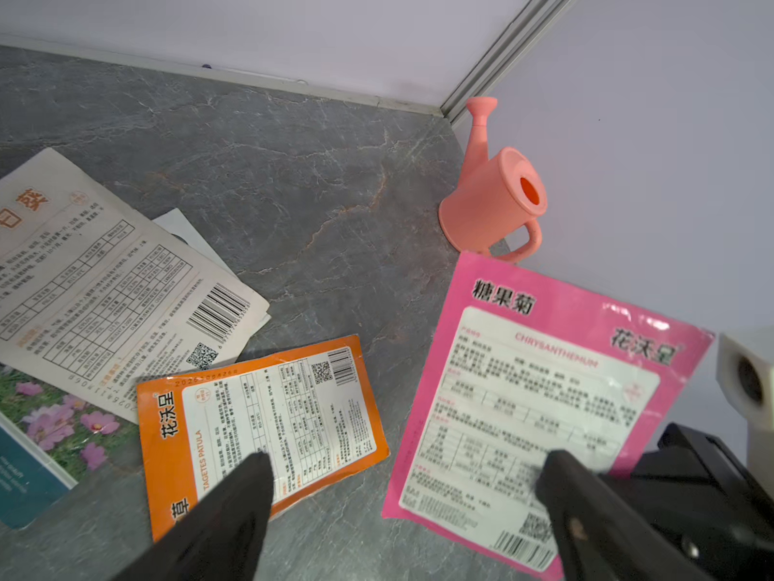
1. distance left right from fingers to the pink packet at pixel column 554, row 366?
From here, 64 millimetres to the right.
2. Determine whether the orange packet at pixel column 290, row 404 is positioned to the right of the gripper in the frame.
no
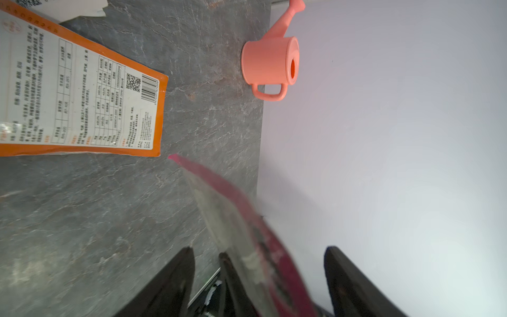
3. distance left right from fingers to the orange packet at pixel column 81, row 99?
From here, 178 millimetres to the left.
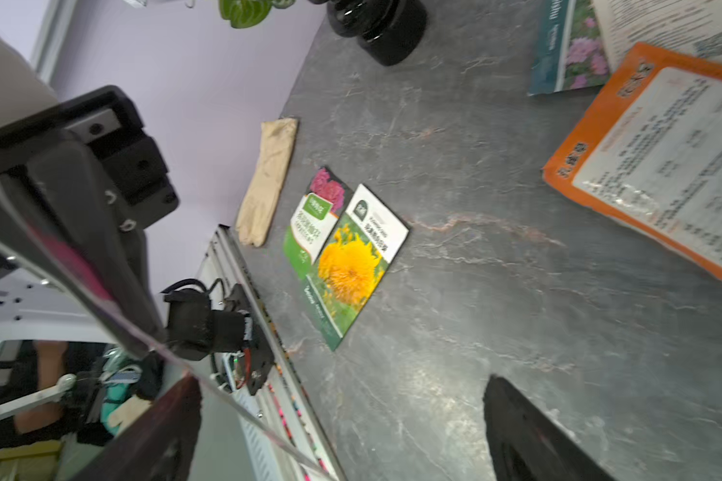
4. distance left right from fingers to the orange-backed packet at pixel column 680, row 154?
From here, 222 millimetres to the right.
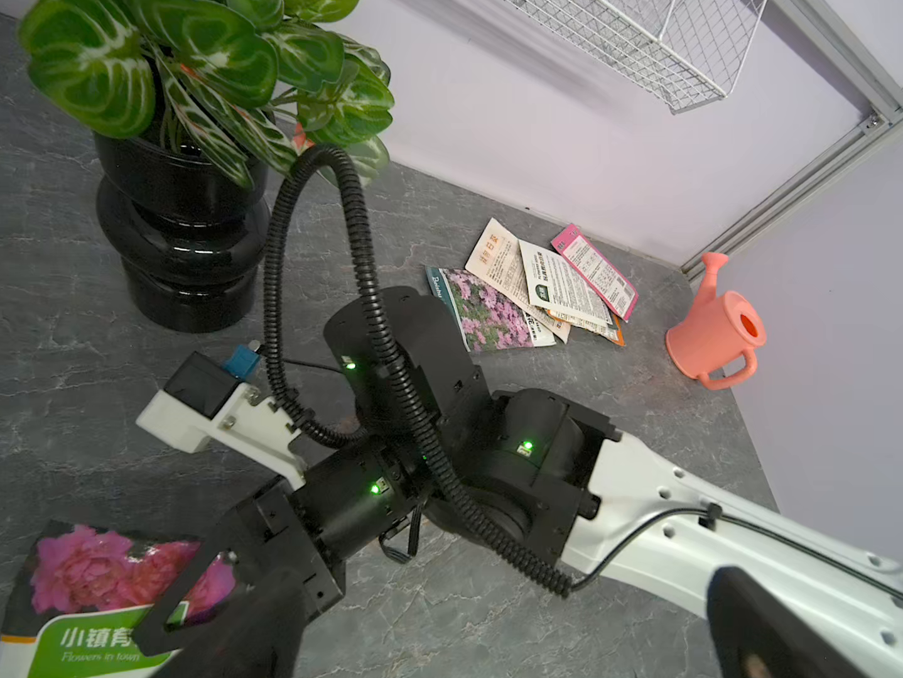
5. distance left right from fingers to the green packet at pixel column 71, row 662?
From here, 247 millimetres to the left.
